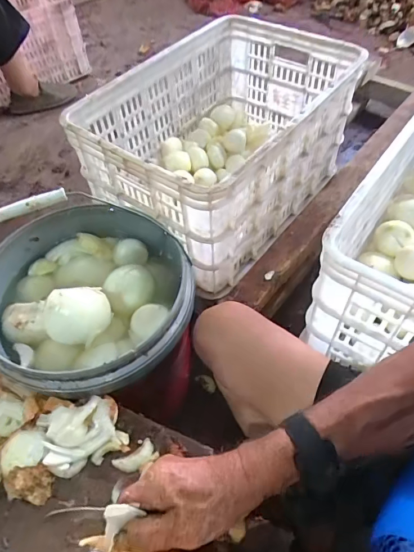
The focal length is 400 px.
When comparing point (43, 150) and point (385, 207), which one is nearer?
point (385, 207)

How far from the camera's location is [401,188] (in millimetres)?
809

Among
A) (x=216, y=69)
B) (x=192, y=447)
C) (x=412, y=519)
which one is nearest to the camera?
(x=412, y=519)

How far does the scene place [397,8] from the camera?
185.1cm

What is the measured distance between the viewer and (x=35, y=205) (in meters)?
0.451

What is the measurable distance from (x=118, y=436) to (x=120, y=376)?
0.236ft

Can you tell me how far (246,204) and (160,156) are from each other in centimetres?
32.1

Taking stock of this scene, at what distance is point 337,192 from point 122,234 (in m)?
0.517

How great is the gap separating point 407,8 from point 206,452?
2214 millimetres

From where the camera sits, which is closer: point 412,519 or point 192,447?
point 412,519

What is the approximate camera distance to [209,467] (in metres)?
0.345

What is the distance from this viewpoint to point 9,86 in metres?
1.310

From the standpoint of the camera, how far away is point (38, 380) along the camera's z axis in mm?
499

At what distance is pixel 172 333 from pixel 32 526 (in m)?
0.269

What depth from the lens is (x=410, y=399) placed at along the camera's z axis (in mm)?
344

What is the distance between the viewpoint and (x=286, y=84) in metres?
0.907

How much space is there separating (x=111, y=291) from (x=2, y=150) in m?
0.928

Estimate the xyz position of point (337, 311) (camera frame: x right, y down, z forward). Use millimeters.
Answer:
(178, 49, 544)

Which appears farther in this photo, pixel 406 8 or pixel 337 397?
pixel 406 8

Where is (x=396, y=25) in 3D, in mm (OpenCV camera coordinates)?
(845, -1121, 1787)

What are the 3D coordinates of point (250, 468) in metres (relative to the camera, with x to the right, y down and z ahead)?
(0.037, 0.162, 0.337)

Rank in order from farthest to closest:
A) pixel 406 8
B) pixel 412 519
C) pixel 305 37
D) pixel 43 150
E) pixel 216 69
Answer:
pixel 406 8
pixel 43 150
pixel 216 69
pixel 305 37
pixel 412 519

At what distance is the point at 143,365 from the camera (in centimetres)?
52.6
